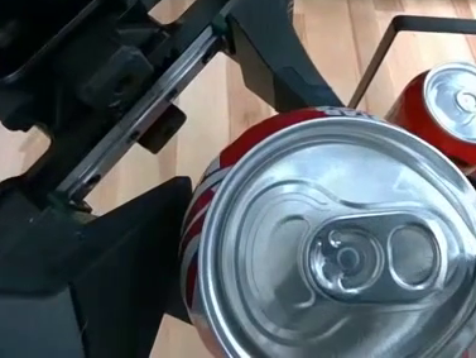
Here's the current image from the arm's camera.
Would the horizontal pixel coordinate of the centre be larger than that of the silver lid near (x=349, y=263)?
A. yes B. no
B

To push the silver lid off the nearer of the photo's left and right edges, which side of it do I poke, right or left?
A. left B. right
A

